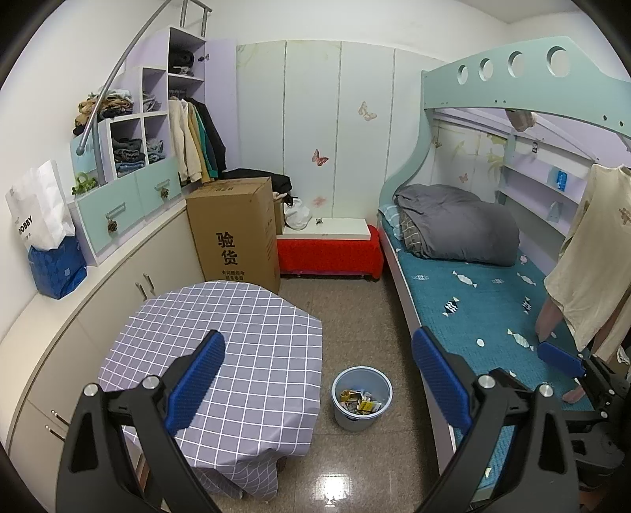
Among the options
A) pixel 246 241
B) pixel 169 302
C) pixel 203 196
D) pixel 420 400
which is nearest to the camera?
pixel 169 302

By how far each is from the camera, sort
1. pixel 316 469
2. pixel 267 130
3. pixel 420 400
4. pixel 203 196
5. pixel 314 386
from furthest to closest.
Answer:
pixel 267 130
pixel 203 196
pixel 420 400
pixel 316 469
pixel 314 386

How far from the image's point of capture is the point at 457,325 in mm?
924

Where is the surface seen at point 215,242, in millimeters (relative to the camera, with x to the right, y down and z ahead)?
(-596, -124, 1333)

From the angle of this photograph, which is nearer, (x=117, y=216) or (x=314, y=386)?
(x=314, y=386)

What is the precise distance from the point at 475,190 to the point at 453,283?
116.0cm

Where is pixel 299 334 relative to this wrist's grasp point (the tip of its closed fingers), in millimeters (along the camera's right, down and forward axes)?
(-44, 135, 442)

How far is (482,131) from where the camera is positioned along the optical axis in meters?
1.46

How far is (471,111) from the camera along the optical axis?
134.4cm

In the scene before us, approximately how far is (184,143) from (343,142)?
1.12m

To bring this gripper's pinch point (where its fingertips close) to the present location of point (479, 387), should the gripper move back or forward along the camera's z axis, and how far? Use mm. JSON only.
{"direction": "back", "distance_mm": 66}

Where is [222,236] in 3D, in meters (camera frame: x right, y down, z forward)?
(-0.544, -0.157, 1.305)

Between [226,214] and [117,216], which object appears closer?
[117,216]

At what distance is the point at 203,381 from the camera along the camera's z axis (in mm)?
90

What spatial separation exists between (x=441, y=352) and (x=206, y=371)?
0.10m

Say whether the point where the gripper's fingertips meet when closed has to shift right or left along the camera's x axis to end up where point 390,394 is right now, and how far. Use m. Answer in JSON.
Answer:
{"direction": "right", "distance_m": 0.293}

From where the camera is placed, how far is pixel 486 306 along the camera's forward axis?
1.01 metres

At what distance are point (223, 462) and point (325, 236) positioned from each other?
1.56 m

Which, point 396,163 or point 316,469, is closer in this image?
point 316,469

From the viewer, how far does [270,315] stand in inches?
24.55

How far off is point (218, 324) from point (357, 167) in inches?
62.36

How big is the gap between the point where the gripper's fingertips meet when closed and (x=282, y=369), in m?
0.41

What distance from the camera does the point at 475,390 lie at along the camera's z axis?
6.6 cm

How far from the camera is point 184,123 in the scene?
1.12 meters

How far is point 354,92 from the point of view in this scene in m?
1.44

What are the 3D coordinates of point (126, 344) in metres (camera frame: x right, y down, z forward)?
(-0.536, 0.225, 0.494)

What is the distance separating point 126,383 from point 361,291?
162.0 cm
